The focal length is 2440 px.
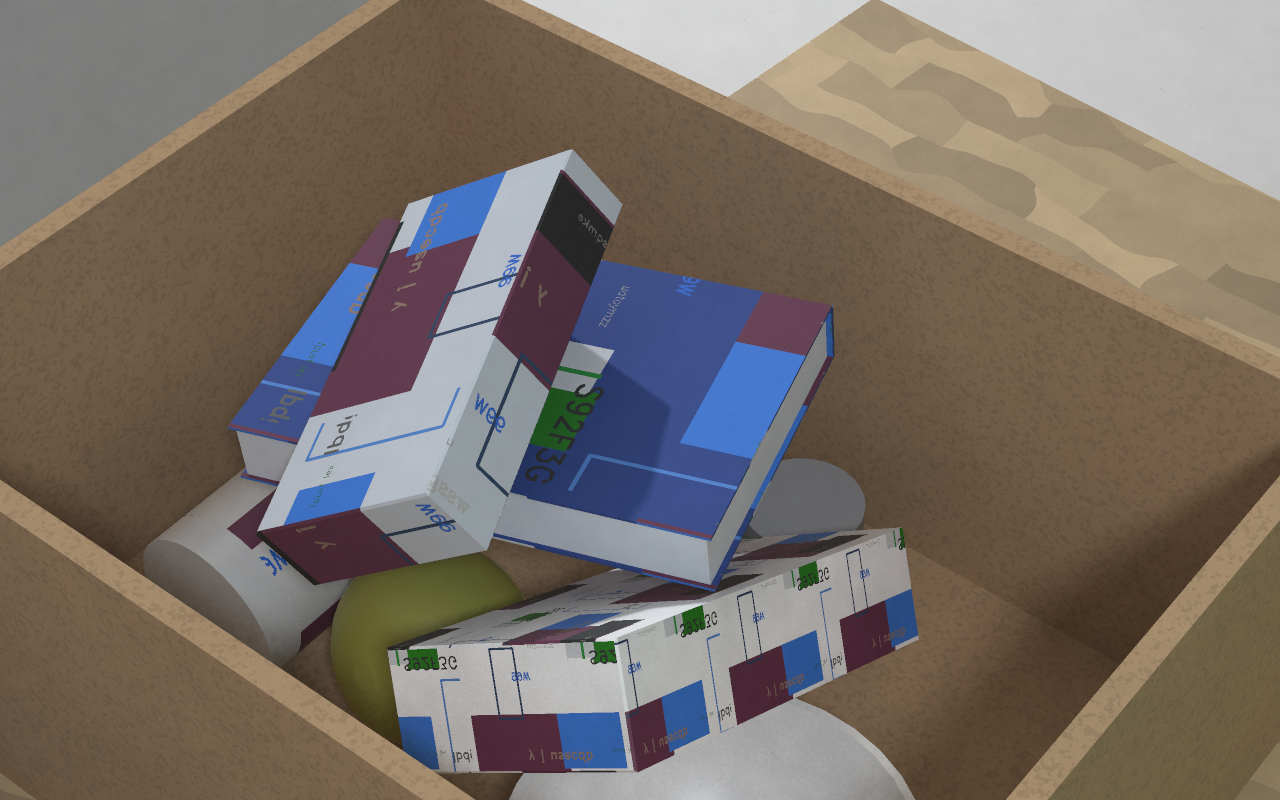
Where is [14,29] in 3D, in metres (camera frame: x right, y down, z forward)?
(-0.326, -0.193, 1.271)

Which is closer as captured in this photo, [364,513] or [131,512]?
[364,513]

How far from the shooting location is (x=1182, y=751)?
767mm

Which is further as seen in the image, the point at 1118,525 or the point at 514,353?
the point at 1118,525

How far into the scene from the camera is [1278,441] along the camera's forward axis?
79.3cm

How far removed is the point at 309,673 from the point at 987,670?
252mm

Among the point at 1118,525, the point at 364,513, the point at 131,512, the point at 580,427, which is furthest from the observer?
the point at 131,512

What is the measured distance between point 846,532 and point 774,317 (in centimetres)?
8.8

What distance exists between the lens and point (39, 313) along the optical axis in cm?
84.5

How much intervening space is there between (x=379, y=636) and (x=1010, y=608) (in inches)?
9.74

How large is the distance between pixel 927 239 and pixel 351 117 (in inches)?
9.27

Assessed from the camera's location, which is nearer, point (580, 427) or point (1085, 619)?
point (580, 427)

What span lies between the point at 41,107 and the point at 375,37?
443 mm

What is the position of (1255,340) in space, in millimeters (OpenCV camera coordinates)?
(262, -25, 1039)

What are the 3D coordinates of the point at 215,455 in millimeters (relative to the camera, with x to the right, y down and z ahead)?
(-168, 22, 964)

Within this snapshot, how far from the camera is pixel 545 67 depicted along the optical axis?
928 mm

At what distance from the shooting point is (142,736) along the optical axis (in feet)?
2.52

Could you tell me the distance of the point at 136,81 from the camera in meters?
1.35

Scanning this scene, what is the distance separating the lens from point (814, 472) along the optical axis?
3.023 feet

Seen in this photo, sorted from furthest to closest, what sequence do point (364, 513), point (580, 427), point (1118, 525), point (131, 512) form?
point (131, 512), point (1118, 525), point (580, 427), point (364, 513)

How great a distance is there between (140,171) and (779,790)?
311 millimetres

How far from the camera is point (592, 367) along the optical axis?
2.698 feet

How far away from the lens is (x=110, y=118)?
1354 millimetres
